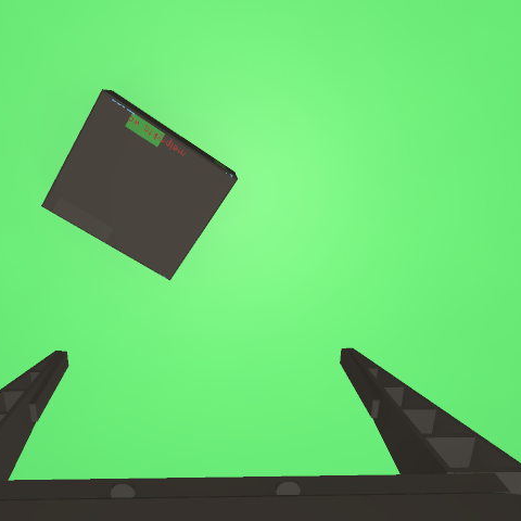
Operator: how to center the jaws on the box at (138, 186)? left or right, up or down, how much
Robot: Left: 26 millimeters, then up: 61 millimeters.
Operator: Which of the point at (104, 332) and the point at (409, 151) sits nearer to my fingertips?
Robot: The point at (104, 332).
